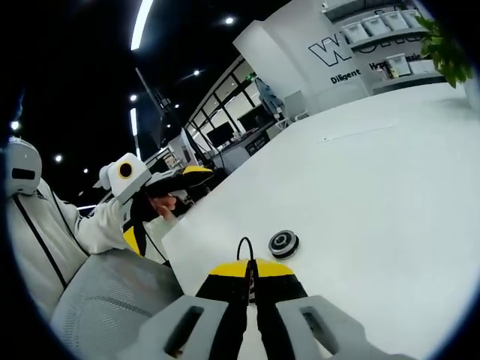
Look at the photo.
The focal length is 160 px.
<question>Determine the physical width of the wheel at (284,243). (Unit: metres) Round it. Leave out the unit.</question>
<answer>0.04</answer>
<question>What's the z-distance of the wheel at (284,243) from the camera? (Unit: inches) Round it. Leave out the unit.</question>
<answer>8</answer>
